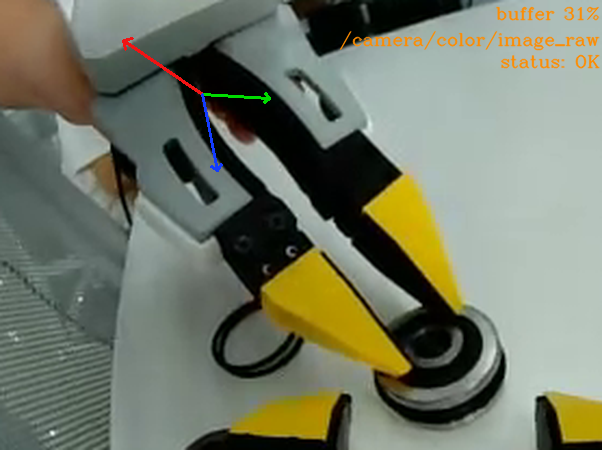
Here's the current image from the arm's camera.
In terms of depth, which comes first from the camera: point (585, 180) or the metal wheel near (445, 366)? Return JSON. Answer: {"result": "metal wheel near (445, 366)"}
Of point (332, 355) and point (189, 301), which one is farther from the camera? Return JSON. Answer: {"result": "point (189, 301)"}
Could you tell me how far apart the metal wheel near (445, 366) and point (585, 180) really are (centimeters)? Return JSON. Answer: {"result_cm": 14.1}
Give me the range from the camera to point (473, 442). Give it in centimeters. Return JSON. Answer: {"result_cm": 12.4}
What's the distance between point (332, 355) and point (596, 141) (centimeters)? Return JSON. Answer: {"result_cm": 19.4}
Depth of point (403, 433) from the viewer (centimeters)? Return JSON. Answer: {"result_cm": 13.7}
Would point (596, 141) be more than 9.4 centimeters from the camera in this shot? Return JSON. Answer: {"result": true}
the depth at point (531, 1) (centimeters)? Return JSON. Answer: {"result_cm": 58.3}
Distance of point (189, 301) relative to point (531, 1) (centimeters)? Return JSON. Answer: {"result_cm": 65.8}
